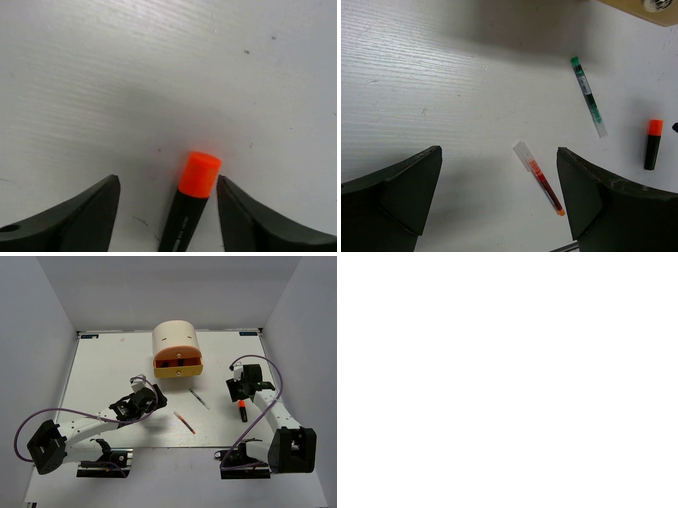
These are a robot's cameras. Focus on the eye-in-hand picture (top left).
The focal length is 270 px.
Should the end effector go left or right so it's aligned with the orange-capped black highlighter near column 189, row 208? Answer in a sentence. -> To grasp the orange-capped black highlighter near column 189, row 208, the jaws have to slide right.
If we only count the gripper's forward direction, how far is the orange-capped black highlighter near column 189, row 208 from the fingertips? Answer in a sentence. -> Ignoring sideways offset, the orange-capped black highlighter near column 189, row 208 is ahead of the fingertips along the gripper's pointing direction by 0.018 meters.
